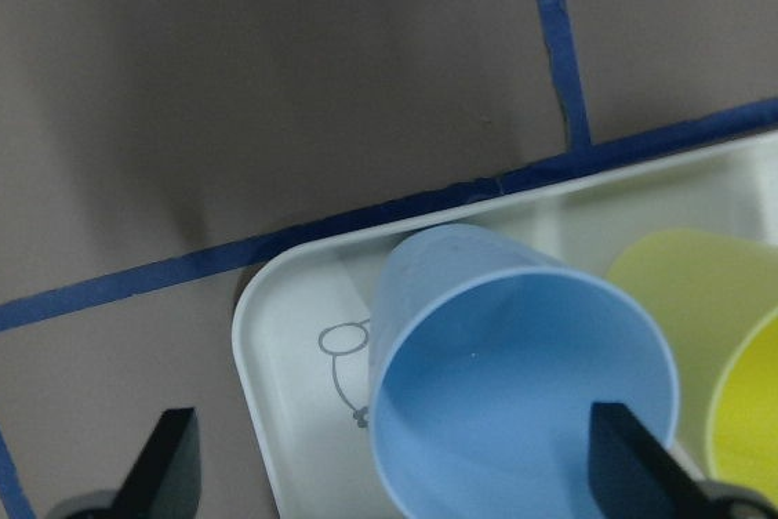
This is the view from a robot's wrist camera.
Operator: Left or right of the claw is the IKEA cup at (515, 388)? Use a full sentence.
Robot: With the gripper as reference, the IKEA cup at (515, 388) sits to the right.
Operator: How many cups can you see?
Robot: There are two cups in view.
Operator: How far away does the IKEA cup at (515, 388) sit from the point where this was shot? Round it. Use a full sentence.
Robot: The photo places the IKEA cup at (515, 388) at a depth of 8 inches.
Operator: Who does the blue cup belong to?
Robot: I can't tell from the photo who owns the blue cup.
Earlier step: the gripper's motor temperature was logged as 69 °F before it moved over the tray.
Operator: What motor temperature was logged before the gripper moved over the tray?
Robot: The logged motor temperature was 69 °F.
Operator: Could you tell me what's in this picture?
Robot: A blue cup and a yellow-green cup lie on their sides in a white tray, on a grey-brown surface marked with blue tape, with dark gripper fingers at the bottom edge.
